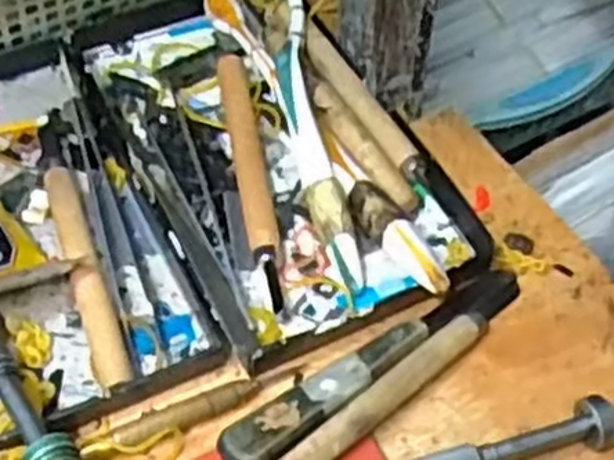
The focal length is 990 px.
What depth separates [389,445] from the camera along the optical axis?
0.333m

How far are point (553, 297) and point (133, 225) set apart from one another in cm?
16.0

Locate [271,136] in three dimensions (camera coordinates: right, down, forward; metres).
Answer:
(-0.014, -0.038, 0.410)

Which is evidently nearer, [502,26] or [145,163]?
[145,163]

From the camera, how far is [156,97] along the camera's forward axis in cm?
41.9

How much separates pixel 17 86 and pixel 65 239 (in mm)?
92

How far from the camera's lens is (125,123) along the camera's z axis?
0.407m

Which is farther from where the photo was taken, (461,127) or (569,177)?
(569,177)

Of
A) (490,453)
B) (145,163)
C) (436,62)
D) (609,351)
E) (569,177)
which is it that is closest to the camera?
(490,453)

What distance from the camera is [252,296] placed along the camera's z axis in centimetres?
36.6

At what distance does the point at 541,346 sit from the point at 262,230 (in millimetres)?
111

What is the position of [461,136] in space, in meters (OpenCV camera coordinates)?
(0.065, -0.040, 0.420)

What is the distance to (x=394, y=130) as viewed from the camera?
0.392 meters

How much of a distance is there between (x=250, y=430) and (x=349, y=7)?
7.02 inches

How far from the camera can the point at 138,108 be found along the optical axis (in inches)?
16.41

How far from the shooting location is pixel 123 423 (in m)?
0.334

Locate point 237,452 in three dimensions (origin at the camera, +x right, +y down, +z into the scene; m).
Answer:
(-0.022, 0.070, 0.312)

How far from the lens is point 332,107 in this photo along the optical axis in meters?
0.403

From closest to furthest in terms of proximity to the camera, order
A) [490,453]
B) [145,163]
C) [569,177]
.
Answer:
[490,453] → [145,163] → [569,177]

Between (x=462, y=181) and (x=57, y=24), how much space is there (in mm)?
181

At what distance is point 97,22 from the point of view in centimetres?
43.1

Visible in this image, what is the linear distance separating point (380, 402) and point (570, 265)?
3.90 inches

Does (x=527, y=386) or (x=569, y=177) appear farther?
(x=569, y=177)
